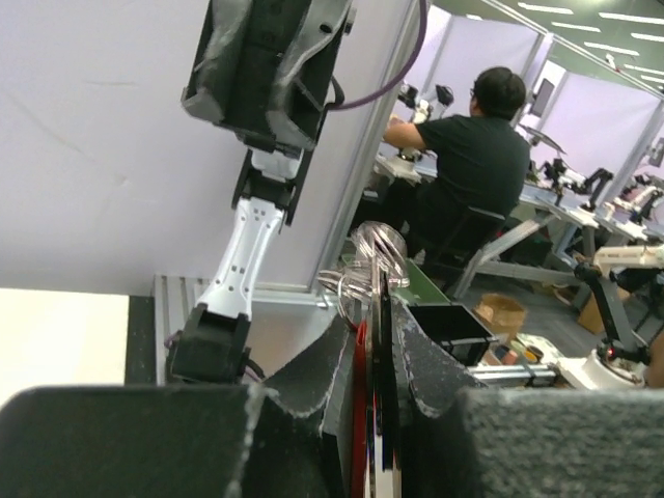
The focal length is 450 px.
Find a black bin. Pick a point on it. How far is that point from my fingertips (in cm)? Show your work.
Where the fingertips would meet: pixel (377, 309), depth ≈ 14.9 cm
Black bin: pixel (448, 322), depth ≈ 90.2 cm
Forward = object depth - fingertip depth = 90.2 - 14.9 = 75.3 cm
Right of the fingertips ≈ 13.4 cm
Down from the fingertips ≈ 11.9 cm
Total distance = sqrt(forward^2 + right^2 + down^2) = sqrt(75.3^2 + 13.4^2 + 11.9^2) = 77.4 cm
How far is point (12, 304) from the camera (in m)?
0.60
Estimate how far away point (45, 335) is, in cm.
57.6
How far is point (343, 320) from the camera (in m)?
0.12
